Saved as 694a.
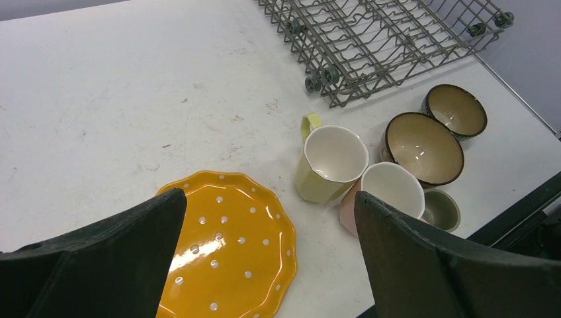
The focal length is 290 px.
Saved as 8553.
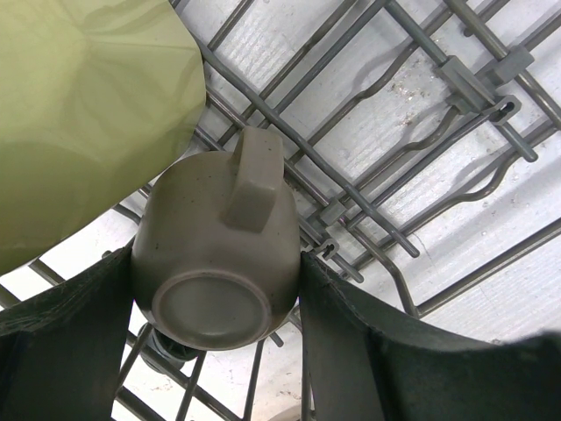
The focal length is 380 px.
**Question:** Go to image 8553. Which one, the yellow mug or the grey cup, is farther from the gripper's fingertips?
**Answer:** The yellow mug

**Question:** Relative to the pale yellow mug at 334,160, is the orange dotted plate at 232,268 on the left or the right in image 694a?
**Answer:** Left

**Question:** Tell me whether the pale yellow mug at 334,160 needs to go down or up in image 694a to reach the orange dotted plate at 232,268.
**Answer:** Down

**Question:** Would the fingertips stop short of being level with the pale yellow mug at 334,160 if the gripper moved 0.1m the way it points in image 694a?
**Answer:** Yes

